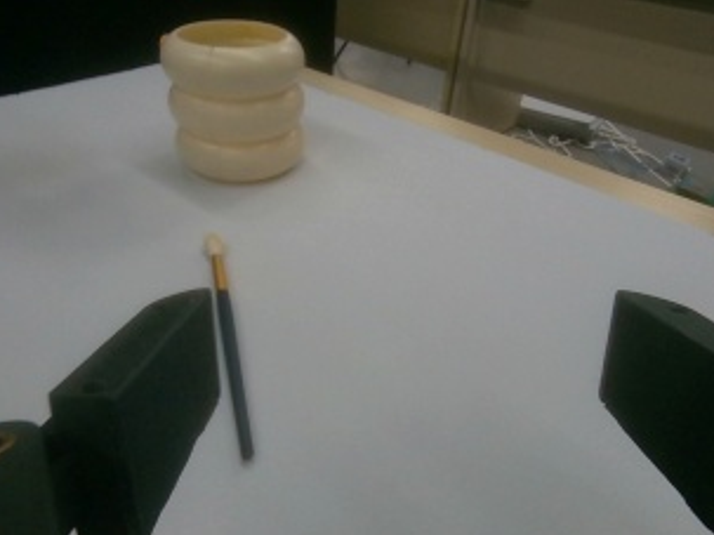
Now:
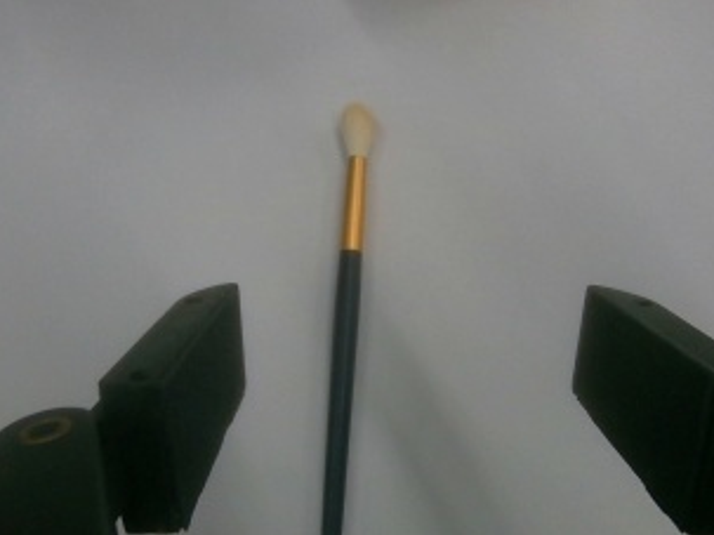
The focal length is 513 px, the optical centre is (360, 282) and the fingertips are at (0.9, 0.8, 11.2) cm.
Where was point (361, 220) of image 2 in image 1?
[225, 278]
